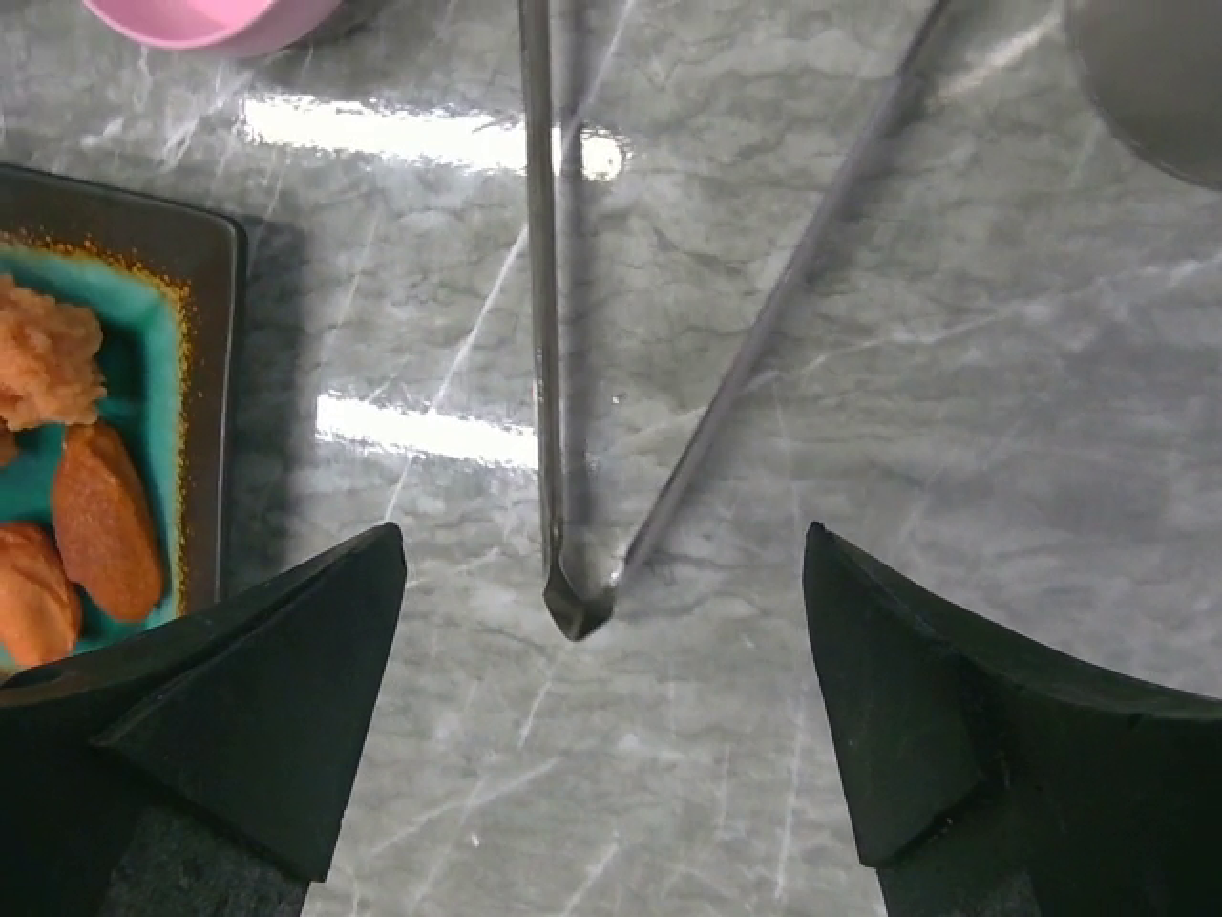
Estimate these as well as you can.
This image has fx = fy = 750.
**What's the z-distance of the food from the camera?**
9.6 inches

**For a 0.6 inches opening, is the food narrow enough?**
no

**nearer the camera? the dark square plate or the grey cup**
the grey cup

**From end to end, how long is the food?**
2.7 inches

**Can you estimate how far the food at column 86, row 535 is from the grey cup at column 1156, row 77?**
13.2 inches

